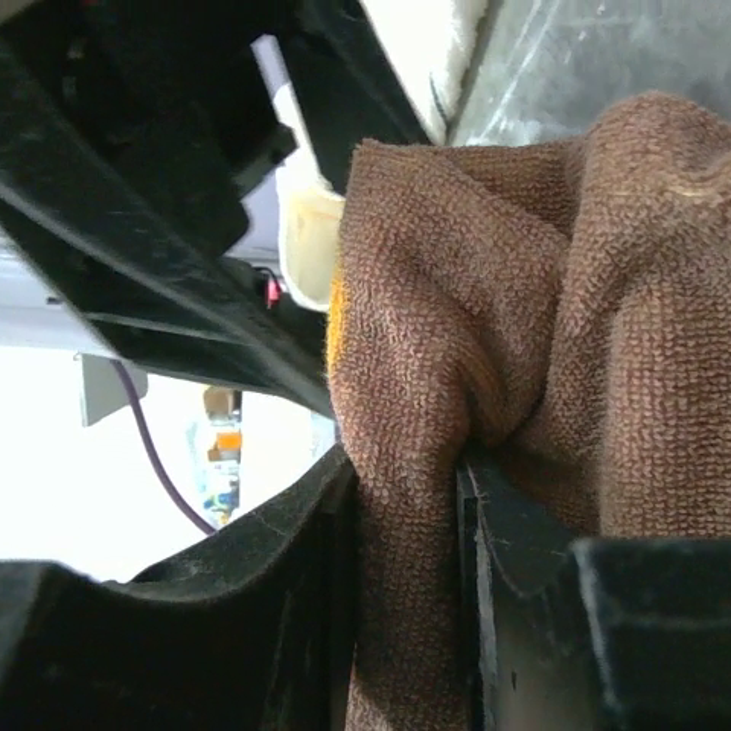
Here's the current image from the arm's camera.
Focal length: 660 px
the brown towel @ (689,303) sideways correction (centimeters; use signs: + is right) = 4
